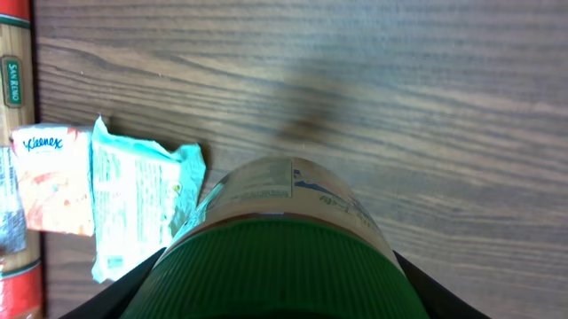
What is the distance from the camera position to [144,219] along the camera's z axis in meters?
0.19

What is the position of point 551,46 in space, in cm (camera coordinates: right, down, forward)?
(15.3, -6.3, 16.2)

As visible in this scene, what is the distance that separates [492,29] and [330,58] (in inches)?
3.64

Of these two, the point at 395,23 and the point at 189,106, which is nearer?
the point at 395,23

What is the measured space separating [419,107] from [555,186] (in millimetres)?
98

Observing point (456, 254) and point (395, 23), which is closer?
point (395, 23)

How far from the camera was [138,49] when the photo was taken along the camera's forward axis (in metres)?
0.19

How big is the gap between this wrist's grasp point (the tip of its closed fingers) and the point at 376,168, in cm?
11.7

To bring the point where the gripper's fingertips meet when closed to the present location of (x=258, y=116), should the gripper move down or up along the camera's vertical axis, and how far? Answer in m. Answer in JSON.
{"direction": "up", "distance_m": 0.063}

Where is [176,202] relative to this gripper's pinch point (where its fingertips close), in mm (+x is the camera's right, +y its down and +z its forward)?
(-67, -6, 89)

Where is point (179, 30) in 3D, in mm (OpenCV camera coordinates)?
(-66, -83, 185)

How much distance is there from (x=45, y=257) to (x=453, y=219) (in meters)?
0.32

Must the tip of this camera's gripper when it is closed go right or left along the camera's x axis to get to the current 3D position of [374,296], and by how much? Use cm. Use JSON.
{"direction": "right", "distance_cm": 1.8}

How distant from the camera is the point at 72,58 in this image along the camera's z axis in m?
0.20

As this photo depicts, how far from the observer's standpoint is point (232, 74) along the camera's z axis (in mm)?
187

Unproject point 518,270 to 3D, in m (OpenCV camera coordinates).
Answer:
(0.160, 0.076, 0.192)

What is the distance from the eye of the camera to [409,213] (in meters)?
0.19

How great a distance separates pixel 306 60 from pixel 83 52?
0.15 m

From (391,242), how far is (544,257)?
9.7 centimetres

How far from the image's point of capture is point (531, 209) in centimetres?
18.2

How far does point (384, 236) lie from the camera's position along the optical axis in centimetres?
19.8

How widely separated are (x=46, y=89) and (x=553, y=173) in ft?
1.13

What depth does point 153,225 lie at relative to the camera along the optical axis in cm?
19.1

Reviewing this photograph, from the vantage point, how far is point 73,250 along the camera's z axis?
235 mm
